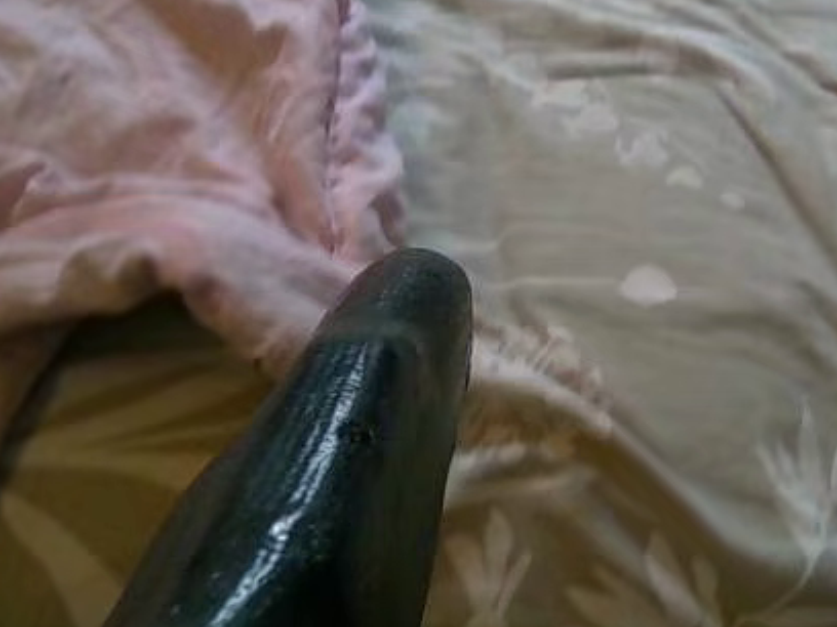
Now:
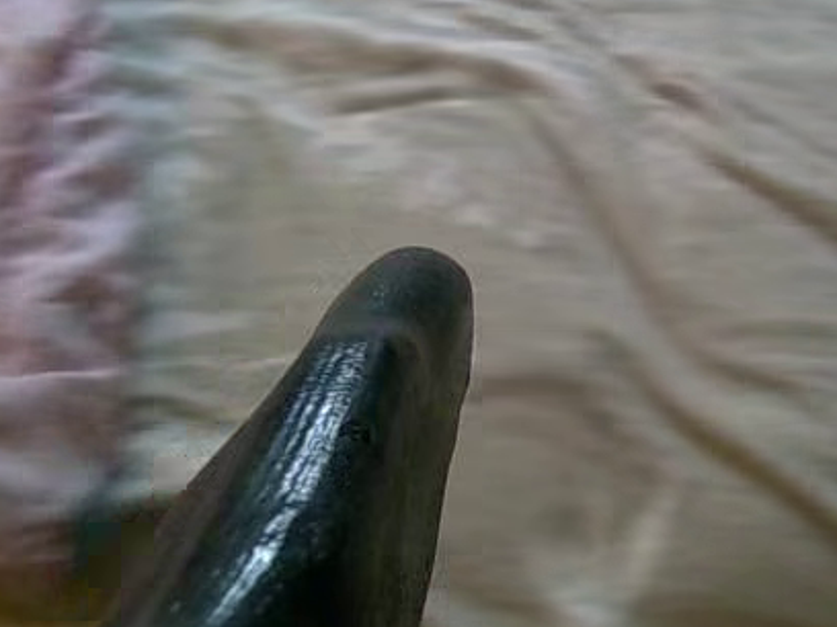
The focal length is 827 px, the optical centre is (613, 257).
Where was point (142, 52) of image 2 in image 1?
[376, 7]
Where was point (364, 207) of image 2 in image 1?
[588, 161]
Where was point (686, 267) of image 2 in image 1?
out of view
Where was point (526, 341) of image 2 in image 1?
[741, 285]
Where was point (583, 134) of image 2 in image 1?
[770, 117]
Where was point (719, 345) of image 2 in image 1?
out of view
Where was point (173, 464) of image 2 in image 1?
hidden
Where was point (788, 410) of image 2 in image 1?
out of view
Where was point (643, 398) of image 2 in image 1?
out of view
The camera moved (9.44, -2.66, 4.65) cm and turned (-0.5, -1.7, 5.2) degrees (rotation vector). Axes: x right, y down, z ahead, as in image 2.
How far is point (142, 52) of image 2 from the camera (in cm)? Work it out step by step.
In image 1: (376, 7)
Lens distortion: small
Without the rotation = (376, 7) rotated by (0.5, 1.7, -5.2) degrees = (380, 23)
Parallax in x = 380 − 142 = 238 px
Pixels from centre = 380 − 613 = -233 px
Depth = (focal length × move right − pixels from centre × move ahead) ÷ parallax = (827 × 9.44 − (-233) × 4.65) ÷ 238 = (7806.88 − (-1083.45)) ÷ 238 = 8890.33 ÷ 238 = 37.4 cm
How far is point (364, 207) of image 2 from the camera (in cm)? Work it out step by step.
In image 1: (588, 161)
Lens distortion: small
Without the rotation = (588, 161) rotated by (0.5, 1.7, -5.2) degrees = (604, 155)
Parallax in x = 604 − 364 = 240 px
Pixels from centre = 604 − 613 = -9 px
Depth = (focal length × move right − pixels from centre × move ahead) ÷ parallax = (827 × 9.44 − (-9) × 4.65) ÷ 240 = (7806.88 − (-41.85)) ÷ 240 = 7848.73 ÷ 240 = 32.7 cm
